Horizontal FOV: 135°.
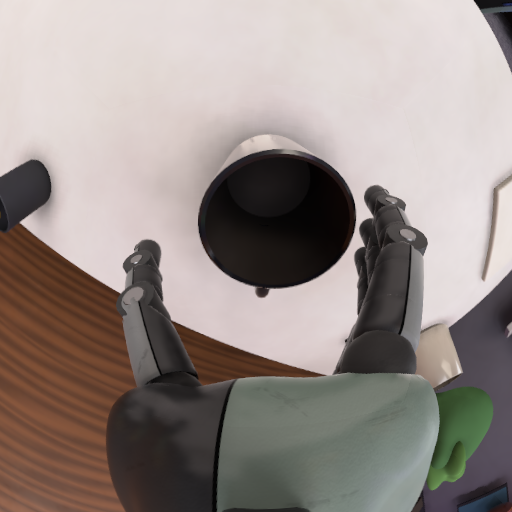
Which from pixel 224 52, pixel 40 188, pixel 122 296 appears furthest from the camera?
pixel 40 188

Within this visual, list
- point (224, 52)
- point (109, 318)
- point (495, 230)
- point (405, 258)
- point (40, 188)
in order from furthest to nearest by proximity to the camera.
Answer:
point (109, 318) > point (495, 230) > point (40, 188) > point (224, 52) > point (405, 258)

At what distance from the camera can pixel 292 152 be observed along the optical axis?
92 mm

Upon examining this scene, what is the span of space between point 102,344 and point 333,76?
0.573m

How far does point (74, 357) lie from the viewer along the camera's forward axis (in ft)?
0.971

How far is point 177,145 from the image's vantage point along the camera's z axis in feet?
0.577

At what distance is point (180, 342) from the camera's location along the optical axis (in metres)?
0.078

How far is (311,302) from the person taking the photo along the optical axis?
0.307 meters

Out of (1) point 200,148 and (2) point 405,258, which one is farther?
(1) point 200,148

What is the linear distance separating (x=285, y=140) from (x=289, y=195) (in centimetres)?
7.5

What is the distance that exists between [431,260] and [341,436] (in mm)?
355

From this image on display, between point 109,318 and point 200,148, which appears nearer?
point 200,148

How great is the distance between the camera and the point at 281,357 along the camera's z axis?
414mm

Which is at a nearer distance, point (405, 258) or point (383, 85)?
point (405, 258)

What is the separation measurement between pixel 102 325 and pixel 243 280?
1.442ft

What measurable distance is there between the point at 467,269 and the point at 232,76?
483mm

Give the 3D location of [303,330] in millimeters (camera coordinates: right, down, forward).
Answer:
(81, 127, 352)

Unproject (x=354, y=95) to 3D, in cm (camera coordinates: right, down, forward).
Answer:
(8.9, -14.5, 14.5)

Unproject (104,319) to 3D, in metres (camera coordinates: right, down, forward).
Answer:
(-0.346, 0.145, 0.399)

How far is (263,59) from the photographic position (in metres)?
0.130

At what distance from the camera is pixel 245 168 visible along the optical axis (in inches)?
7.35

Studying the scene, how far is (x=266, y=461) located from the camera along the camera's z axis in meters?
0.020

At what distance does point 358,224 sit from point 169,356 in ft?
0.756
